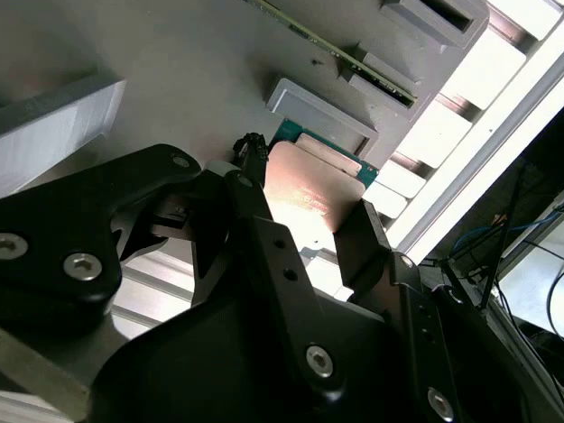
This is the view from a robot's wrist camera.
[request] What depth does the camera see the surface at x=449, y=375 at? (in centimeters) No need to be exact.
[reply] Roughly 8 centimeters.
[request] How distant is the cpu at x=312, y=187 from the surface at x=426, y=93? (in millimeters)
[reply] Roughly 86 millimeters.
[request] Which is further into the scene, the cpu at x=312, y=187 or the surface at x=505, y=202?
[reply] The surface at x=505, y=202.
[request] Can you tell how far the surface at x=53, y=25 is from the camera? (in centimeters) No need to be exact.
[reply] Roughly 17 centimeters.
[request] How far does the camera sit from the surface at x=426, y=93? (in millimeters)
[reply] Roughly 181 millimeters.
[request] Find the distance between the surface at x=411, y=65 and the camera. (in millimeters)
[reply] Roughly 174 millimeters.
